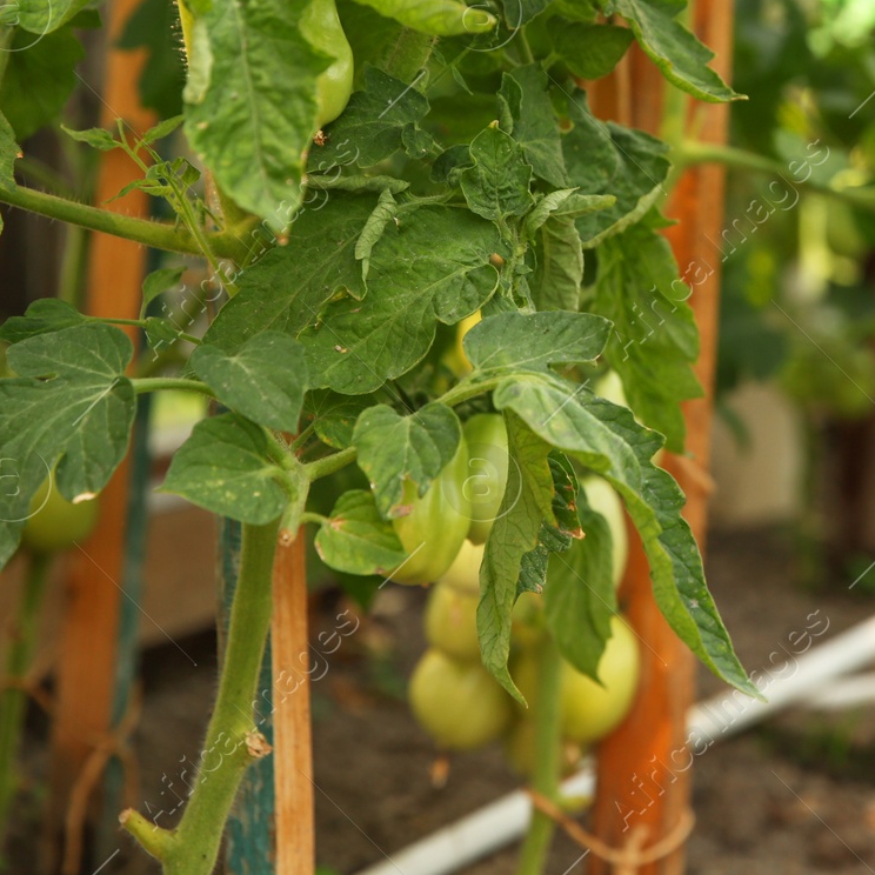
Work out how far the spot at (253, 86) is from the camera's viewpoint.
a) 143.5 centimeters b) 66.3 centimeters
b

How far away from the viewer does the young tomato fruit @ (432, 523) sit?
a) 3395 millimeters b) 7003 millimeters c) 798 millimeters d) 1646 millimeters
c

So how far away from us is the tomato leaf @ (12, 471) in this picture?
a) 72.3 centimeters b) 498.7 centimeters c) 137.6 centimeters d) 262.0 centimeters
a

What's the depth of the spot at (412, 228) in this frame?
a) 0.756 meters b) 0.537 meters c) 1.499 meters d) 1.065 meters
a

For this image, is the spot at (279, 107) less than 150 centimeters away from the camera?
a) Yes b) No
a

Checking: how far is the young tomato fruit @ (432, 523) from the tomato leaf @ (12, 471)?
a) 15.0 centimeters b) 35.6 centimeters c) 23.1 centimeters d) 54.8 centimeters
a

